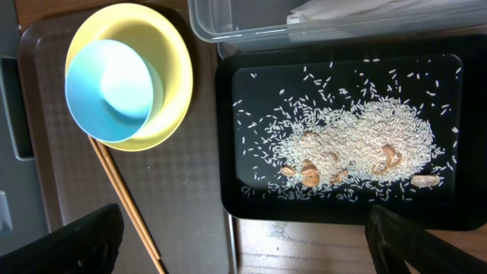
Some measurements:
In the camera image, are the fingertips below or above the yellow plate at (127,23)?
Below.
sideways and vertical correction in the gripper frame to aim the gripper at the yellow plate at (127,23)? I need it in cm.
Left 14.9 cm and up 7.2 cm.
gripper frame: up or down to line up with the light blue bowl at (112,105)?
Down.
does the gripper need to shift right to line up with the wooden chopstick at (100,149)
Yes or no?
No.
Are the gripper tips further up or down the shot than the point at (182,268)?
Up.
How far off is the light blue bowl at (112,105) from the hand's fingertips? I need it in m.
Around 0.316 m.
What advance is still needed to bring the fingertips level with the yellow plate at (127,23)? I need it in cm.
Around 27.5 cm.
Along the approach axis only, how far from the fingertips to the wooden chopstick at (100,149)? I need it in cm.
Around 23.9 cm.
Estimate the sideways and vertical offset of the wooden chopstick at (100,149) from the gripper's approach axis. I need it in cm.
Left 20.3 cm and down 9.3 cm.
